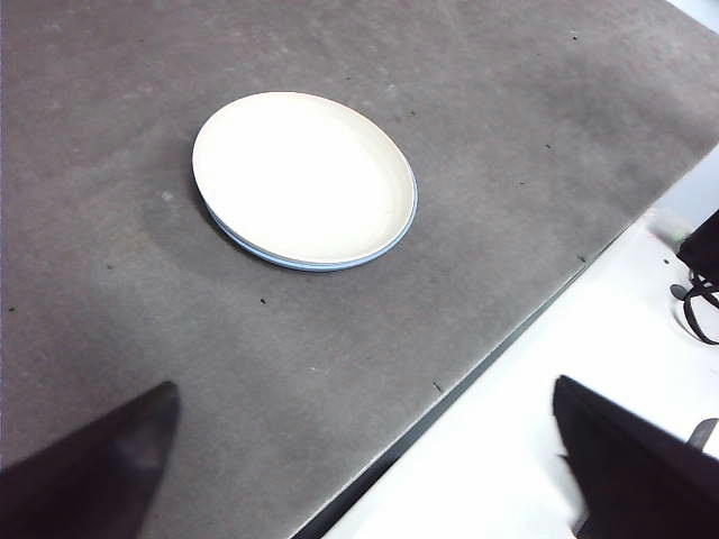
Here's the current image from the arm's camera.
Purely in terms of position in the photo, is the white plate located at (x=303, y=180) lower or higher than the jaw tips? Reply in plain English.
The white plate located at (x=303, y=180) is higher in the photo.
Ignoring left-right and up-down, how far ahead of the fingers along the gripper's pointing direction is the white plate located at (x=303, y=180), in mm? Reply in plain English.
Moving straight along its axis, the tool tip reaches the level of the white plate located at (x=303, y=180) after 383 millimetres.
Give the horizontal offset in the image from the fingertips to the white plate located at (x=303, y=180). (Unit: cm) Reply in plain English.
To line the gripper up with the white plate located at (x=303, y=180), it needs to move 6.3 centimetres left.
